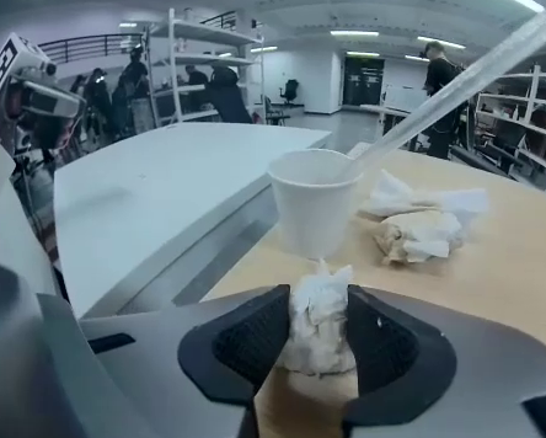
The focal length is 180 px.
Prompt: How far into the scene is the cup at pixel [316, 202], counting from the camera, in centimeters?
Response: roughly 11 cm

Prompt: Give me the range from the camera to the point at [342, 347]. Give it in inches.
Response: roughly 4 in

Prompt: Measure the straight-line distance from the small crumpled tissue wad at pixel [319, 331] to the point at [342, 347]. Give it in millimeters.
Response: roughly 17 mm

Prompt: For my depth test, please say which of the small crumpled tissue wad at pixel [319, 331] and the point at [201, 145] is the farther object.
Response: the point at [201, 145]

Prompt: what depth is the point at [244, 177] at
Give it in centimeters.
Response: roughly 27 cm

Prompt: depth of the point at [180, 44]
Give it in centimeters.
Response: roughly 170 cm

